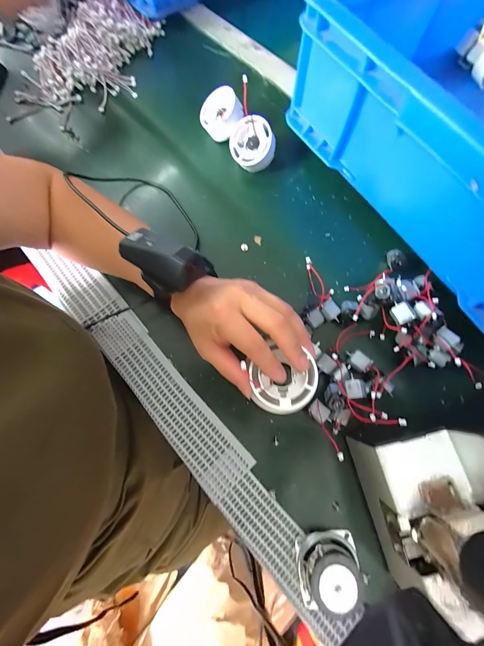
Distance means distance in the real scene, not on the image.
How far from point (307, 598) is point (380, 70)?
0.456 meters

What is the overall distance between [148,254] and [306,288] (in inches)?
7.32

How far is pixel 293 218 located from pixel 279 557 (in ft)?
1.208

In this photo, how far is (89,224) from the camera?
0.276 m

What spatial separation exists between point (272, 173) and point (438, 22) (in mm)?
323

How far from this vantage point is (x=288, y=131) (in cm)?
34.4

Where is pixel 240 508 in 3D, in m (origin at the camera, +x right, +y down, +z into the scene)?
(-0.002, 0.180, 0.264)

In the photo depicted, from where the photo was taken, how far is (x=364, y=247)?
0.332m

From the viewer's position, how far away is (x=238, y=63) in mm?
405

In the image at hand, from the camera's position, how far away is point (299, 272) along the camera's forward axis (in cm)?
32.6

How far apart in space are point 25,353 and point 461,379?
409 millimetres

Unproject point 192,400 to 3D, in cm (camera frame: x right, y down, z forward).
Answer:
(-5.4, 8.4, 29.3)

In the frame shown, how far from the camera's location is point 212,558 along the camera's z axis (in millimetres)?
771

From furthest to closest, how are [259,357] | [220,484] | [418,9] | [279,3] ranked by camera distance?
[279,3] > [418,9] > [220,484] > [259,357]

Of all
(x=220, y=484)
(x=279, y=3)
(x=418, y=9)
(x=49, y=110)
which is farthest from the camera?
(x=279, y=3)

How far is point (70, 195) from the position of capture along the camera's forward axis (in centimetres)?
27.5

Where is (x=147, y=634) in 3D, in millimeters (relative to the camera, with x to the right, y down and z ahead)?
(-245, 806, 701)

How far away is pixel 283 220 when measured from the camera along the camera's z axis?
351mm

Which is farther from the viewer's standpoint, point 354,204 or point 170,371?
point 354,204

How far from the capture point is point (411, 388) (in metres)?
0.336

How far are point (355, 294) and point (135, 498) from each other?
33.6 centimetres

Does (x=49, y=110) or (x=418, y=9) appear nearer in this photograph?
(x=418, y=9)

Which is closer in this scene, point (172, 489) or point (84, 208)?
point (84, 208)
